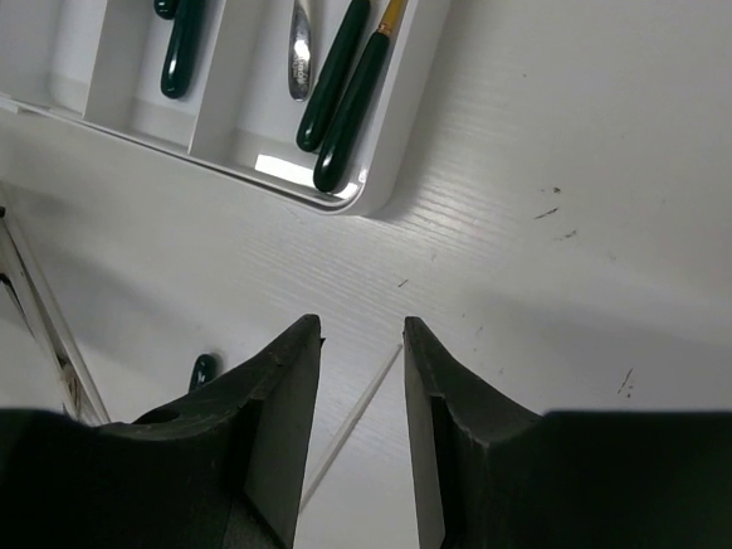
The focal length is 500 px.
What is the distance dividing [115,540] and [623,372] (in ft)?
0.754

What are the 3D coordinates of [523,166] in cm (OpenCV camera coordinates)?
(7.6, -5.2, 23.5)

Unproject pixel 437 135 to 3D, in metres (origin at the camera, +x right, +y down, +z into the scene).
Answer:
(0.036, -0.071, 0.249)

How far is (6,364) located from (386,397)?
316 millimetres

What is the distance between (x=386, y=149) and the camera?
0.230 m

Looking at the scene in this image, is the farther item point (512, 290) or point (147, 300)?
point (147, 300)

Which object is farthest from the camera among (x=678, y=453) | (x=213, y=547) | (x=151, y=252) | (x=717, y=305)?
(x=151, y=252)

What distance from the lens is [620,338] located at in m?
0.225

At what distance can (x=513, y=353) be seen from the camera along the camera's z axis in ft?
0.801

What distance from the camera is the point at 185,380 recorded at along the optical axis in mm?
325

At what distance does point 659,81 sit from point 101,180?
1.104 ft

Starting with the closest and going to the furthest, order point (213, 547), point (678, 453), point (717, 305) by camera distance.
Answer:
point (678, 453)
point (213, 547)
point (717, 305)

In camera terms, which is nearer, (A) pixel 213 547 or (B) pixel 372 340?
(A) pixel 213 547

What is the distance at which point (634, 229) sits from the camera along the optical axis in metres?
0.219

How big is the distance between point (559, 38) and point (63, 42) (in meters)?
0.316

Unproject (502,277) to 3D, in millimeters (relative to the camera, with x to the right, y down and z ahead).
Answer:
(68, 2, 243)

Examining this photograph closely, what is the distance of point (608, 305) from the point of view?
22.6cm

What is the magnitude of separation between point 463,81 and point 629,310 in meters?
0.135

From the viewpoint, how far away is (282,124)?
27.6 cm

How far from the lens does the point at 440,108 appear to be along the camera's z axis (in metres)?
0.247

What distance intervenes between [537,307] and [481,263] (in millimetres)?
35

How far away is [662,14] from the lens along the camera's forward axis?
20.7cm

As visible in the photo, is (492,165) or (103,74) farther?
(103,74)
